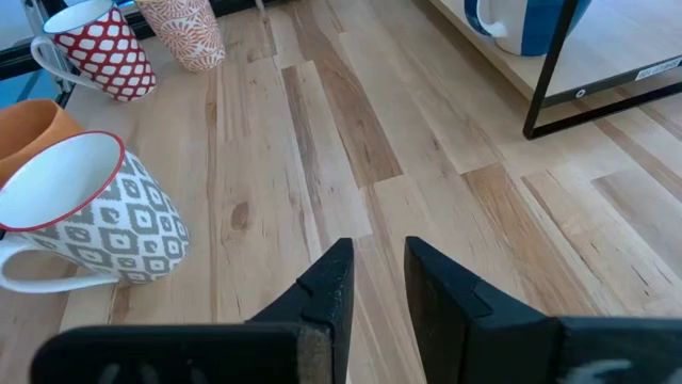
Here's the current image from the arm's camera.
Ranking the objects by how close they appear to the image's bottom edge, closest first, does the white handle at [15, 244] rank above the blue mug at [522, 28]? yes
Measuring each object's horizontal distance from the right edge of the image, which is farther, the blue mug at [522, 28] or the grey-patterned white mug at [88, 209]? the grey-patterned white mug
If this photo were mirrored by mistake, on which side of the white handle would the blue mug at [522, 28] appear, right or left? left
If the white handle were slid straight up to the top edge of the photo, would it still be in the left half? yes
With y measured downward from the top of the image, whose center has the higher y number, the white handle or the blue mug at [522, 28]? the white handle
